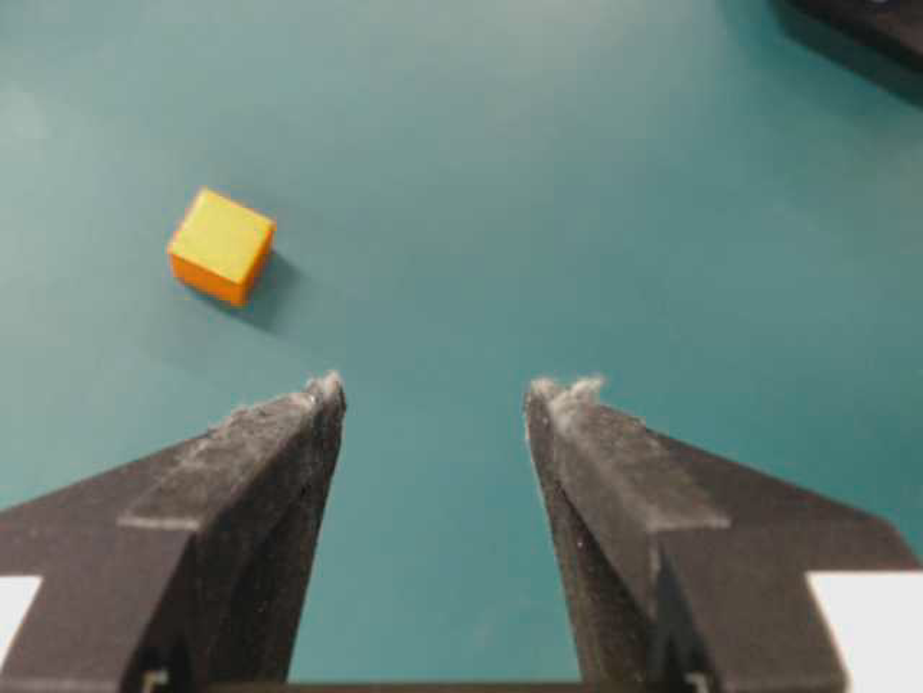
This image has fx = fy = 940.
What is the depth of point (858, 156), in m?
0.41
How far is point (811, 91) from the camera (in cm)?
40.6
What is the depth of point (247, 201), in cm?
33.0
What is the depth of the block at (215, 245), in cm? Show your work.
Actual span ≈ 3.1 cm
Endpoints: (177, 226), (262, 269)
Span in pixels = √((262 - 177)² + (269 - 226)²) = 95 px
Distance = focal length · actual span / span in pixels = 940 · 3.1 / 95 = 30.7 cm
